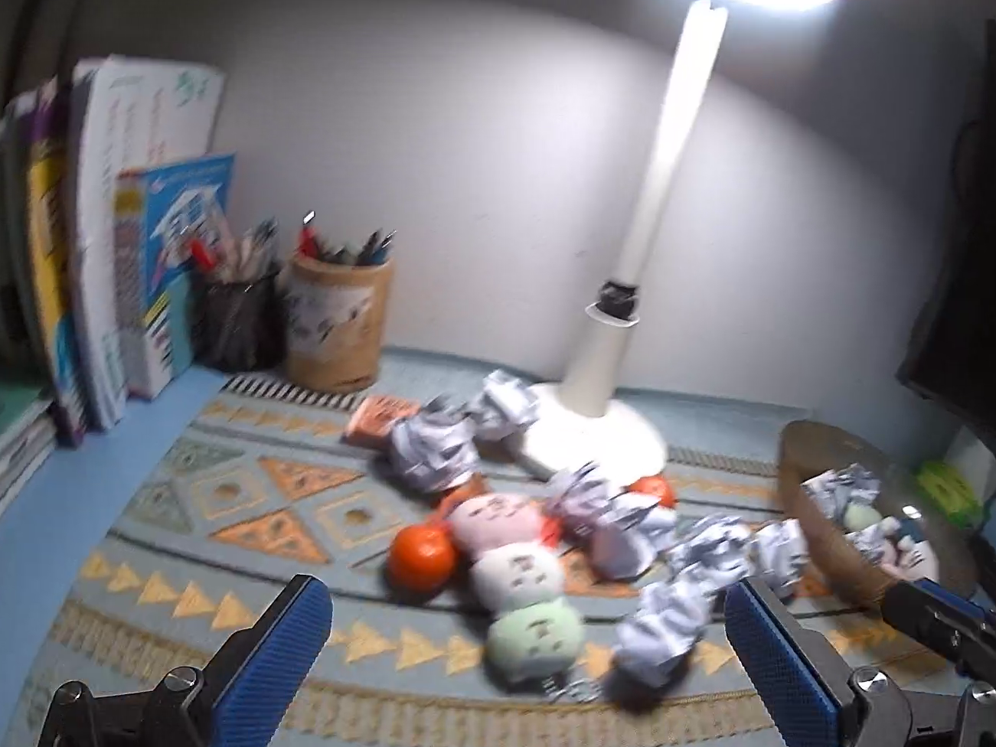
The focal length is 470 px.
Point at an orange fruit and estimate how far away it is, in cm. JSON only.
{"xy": [421, 562], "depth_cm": 25.0}
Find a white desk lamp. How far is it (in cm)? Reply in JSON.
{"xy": [574, 406], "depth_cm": 44.5}
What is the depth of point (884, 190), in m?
0.38
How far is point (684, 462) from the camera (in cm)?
45.3
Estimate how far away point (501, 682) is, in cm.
22.7
